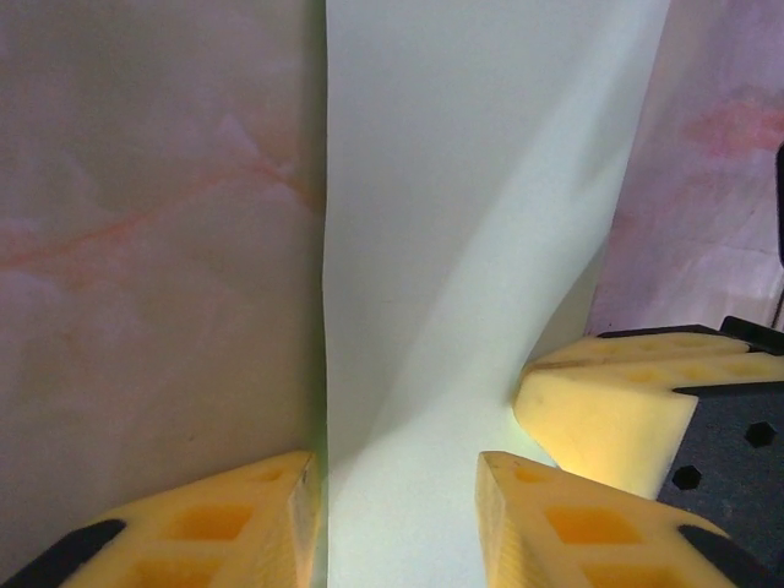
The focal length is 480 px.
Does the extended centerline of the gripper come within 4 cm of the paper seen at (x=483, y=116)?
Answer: No.
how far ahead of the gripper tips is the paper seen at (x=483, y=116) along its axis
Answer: 3.5 cm.
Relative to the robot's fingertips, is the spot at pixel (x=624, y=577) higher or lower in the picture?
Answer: Lower.
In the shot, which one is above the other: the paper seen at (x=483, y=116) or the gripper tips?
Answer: The paper seen at (x=483, y=116).
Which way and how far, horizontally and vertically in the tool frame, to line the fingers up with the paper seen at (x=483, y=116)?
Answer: Right by 1.7 cm, up by 5.6 cm.
